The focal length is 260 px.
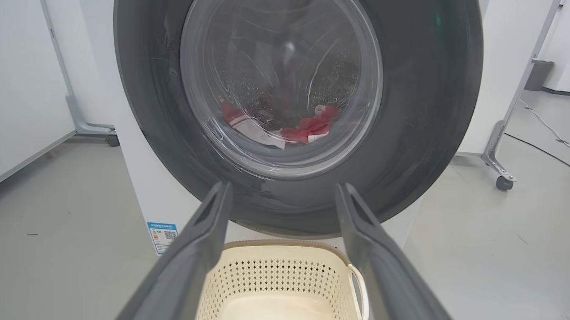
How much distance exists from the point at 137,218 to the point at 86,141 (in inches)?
27.39

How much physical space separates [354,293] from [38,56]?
1276 mm

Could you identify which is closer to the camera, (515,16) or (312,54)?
(312,54)

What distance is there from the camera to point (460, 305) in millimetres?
576

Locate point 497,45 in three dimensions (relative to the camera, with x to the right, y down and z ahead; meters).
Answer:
(0.761, -0.411, 0.892)

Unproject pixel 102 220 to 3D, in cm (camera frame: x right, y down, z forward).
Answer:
(-55.4, 18.5, 77.8)

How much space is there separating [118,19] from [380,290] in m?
0.449

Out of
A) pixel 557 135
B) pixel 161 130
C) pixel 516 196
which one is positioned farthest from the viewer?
pixel 557 135

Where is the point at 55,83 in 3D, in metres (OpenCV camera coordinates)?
(-0.899, -0.300, 0.997)

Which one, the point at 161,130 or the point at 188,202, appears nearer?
the point at 161,130

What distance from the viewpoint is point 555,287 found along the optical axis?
0.619 m

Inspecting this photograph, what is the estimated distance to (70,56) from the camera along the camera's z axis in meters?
1.007

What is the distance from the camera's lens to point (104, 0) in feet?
1.224

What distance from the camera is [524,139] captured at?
1.499 metres

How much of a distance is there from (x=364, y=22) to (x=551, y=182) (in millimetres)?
1310

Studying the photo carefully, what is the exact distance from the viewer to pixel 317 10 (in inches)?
15.43

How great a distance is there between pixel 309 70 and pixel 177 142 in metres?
0.260

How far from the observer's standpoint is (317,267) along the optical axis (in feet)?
1.803

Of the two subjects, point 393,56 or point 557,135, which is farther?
point 557,135

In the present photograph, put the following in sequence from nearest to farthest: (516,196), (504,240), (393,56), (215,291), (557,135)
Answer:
(393,56), (215,291), (504,240), (516,196), (557,135)

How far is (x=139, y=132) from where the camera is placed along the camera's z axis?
1.536 ft

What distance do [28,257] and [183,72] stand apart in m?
0.672

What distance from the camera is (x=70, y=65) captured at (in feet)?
3.360
